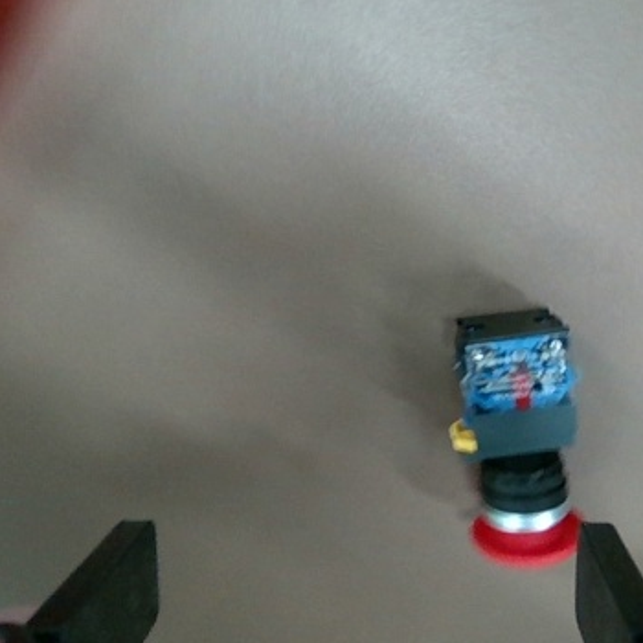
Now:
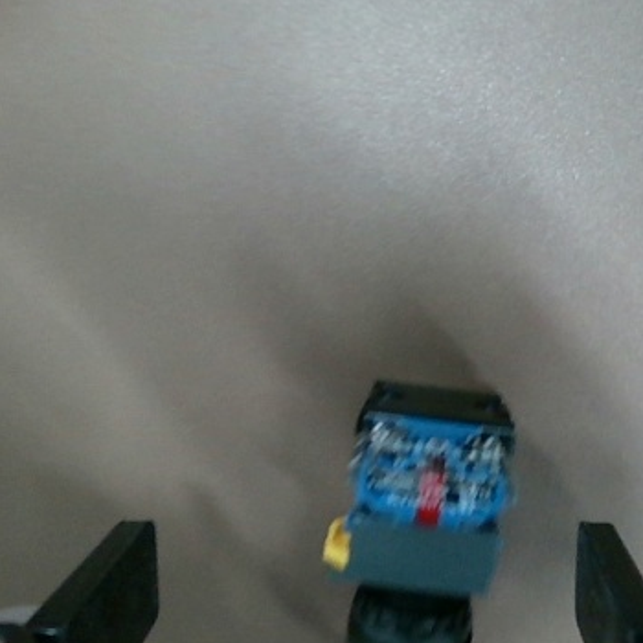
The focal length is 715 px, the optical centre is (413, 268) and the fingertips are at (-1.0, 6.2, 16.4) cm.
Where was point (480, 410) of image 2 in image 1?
[539, 323]
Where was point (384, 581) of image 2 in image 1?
[502, 453]
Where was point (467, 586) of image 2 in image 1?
[558, 443]
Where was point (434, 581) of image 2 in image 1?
[535, 445]
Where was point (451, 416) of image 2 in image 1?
[523, 333]
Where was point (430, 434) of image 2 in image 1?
[513, 348]
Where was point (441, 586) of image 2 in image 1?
[541, 447]
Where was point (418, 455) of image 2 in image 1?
[509, 364]
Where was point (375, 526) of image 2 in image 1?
[489, 419]
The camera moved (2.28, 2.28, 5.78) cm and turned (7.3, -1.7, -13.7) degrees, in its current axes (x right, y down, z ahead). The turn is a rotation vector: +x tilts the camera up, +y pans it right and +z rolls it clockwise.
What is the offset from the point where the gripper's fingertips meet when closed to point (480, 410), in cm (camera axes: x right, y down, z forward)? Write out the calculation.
Match in image 1: (539, 323)
Lens distortion: small
With the camera's turn undone = (539, 323) rotated by (-7.3, 1.7, 13.7) degrees = (536, 448)
Shift in x = 536 - 480 = 56 px
Pixels from centre = 536 - 413 = 123 px
Depth = (focal length * move right - pixels from centre * move ahead) / shift = (715 * 2.28 - 123 * 5.78) / 56 = (1630.2 - 710.94) / 56 = 919.26 / 56 = 16.4 cm
Right of the camera = (x - centre x) * depth / focal length = (480 - 413) * 16.4 / 715 = 1.5 cm
Down from the camera = (y - centre y) * depth / focal length = (410 - 268) * 16.4 / 715 = 3.3 cm
Offset = (right, down, depth) - fingertips = (1.5, 3.3, 16.4) - (-1.0, 6.2, 16.4) = (2.5, -2.9, 0.0) cm
Between the fingers? no
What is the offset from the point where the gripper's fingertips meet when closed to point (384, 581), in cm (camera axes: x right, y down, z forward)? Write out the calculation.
Match in image 1: (502, 453)
Lens distortion: small
With the camera's turn undone = (502, 453) rotated by (-7.3, 1.7, 13.7) degrees = (468, 574)
Shift in x = 468 - 384 = 84 px
Pixels from centre = 468 - 413 = 55 px
Depth = (focal length * move right - pixels from centre * move ahead) / shift = (715 * 2.28 - 55 * 5.78) / 84 = (1630.2 - 317.9) / 84 = 1312.3 / 84 = 15.6 cm
Right of the camera = (x - centre x) * depth / focal length = (384 - 413) * 15.6 / 715 = -0.6 cm
Down from the camera = (y - centre y) * depth / focal length = (581 - 268) * 15.6 / 715 = 6.8 cm
Offset = (right, down, depth) - fingertips = (-0.6, 6.8, 15.6) - (-1.0, 6.2, 16.4) = (0.4, 0.6, -0.8) cm
Between the fingers? yes
